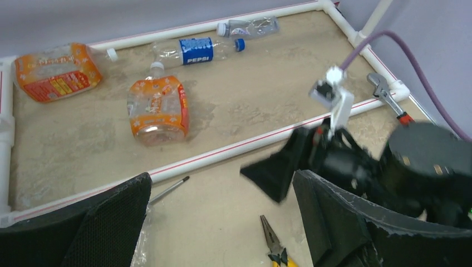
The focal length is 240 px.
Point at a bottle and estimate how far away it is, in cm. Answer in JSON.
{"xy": [189, 51], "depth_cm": 57.6}
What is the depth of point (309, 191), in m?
0.12
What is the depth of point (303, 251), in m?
0.43
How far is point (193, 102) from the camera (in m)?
0.56
